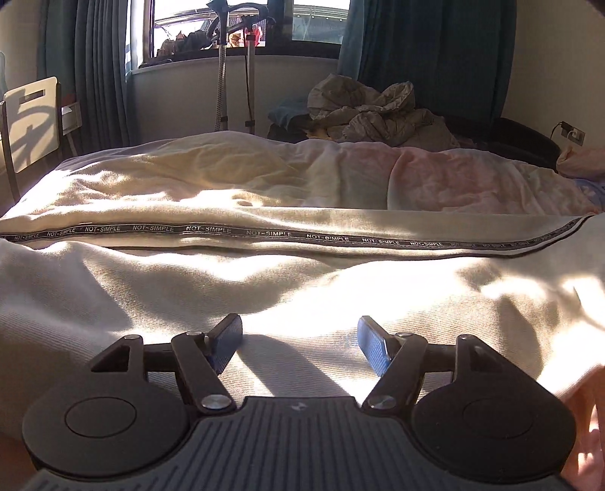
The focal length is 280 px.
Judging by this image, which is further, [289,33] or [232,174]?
[289,33]

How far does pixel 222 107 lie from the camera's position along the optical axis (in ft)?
3.655

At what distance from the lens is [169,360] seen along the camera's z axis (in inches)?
3.30

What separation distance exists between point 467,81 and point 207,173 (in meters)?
1.832

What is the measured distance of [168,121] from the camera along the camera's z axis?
1.370 meters

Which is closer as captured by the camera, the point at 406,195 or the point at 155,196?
the point at 155,196

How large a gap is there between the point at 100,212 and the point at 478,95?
207.4 centimetres

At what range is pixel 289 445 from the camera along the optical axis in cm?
4.8

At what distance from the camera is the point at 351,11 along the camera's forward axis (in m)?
1.054

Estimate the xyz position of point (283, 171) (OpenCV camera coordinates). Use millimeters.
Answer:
(-23, -114, 390)

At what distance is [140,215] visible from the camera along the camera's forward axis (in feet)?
0.749

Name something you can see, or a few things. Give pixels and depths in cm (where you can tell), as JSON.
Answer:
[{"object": "garment steamer stand", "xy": [251, 82], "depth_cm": 102.7}, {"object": "chair", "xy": [34, 117]}, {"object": "cream garment", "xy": [265, 287]}]

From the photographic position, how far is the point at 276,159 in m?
0.405

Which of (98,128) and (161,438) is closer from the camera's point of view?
(161,438)

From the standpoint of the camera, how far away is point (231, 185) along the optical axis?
0.353 meters

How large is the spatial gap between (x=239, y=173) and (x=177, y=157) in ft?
0.333

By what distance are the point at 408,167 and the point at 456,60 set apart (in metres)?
1.488

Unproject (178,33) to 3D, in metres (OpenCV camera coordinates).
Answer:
(-0.748, -1.362, 1.241)
